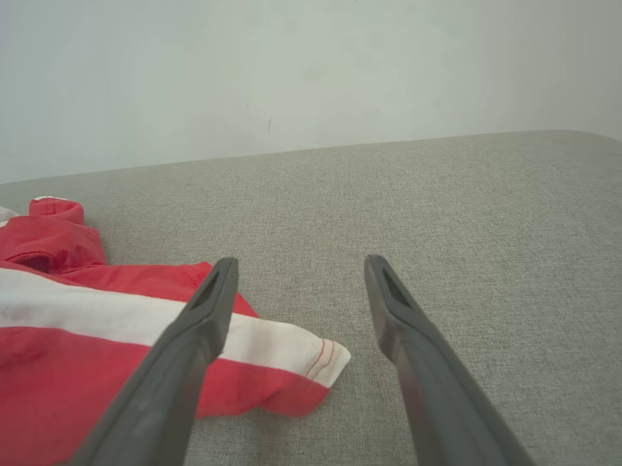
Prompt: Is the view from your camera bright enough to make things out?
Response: Yes, the lighting is even and soft enough to see the scene clearly.

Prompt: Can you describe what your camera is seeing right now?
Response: A red piece of fabric with a white stripe lies crumpled on a grey textured surface in front of a pale wall, with two dark gripper fingers in the foreground.

Prompt: What's the range from the camera to the spot at (571, 346)? I need it in cm. No need to be exact.
Response: approximately 16 cm

Prompt: Give me the depth of the point at (26, 336). I need it in cm. No need to be exact.
Response: approximately 15 cm

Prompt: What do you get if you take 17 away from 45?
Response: 28

Prompt: Give me the difference in range between the spot at (262, 217) and the spot at (521, 326), the first being farther. I need it in cm. No need to be exact.
Response: approximately 11 cm

Prompt: How far from the camera would you say the spot at (252, 262) is? I need it in cm. No need to be exact.
Response: approximately 23 cm

